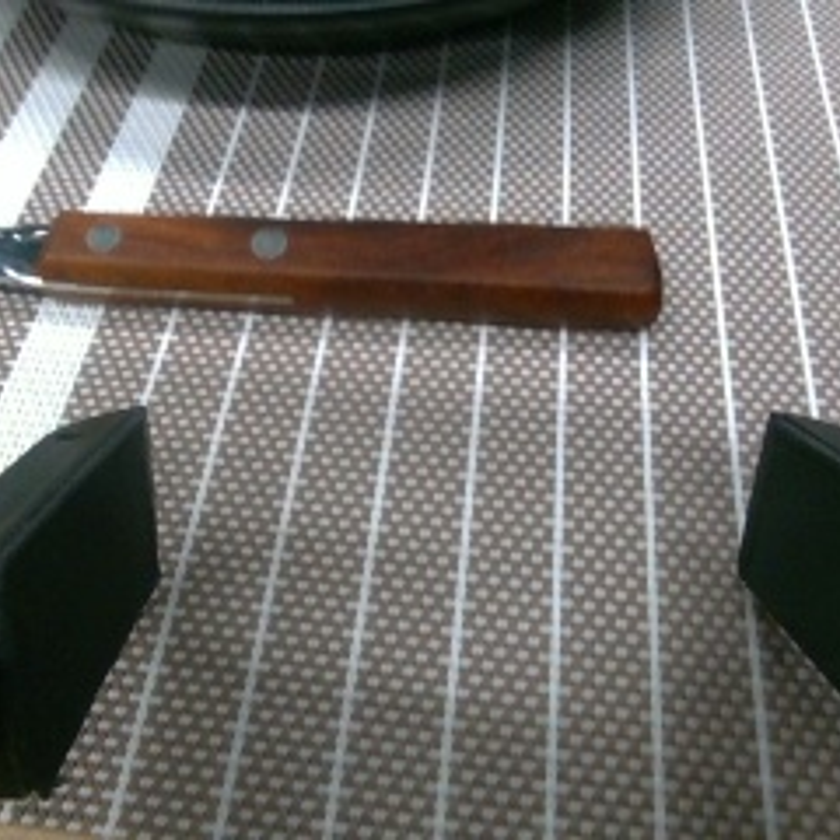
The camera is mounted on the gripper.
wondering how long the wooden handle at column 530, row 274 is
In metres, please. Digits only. 0.099
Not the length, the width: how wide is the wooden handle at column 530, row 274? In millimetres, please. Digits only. 15
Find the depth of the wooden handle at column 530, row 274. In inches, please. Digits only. 4.7
